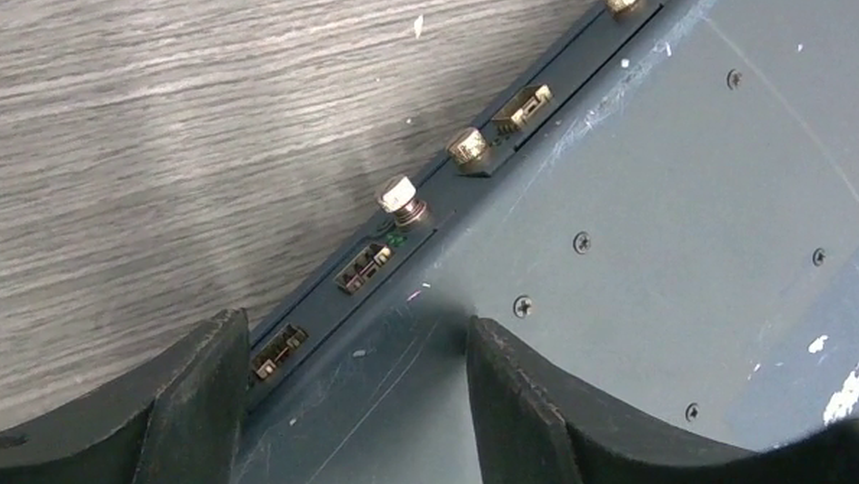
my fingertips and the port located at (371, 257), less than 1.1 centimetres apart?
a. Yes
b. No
b.
